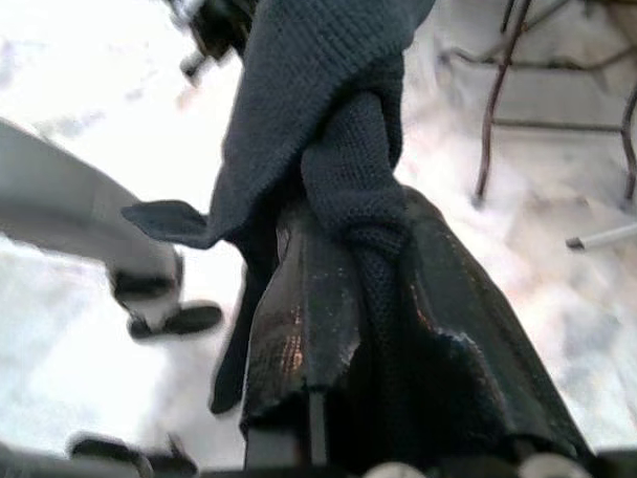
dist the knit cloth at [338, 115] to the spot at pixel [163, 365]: 88.7 cm
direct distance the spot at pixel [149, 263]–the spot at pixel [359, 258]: 47.0 cm
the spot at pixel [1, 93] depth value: 107.0 cm
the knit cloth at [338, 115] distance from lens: 7.2 cm
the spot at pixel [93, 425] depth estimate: 80.0 cm
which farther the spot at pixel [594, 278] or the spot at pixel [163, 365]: the spot at pixel [594, 278]
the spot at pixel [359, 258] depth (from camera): 6.5 cm
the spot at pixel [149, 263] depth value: 48.8 cm
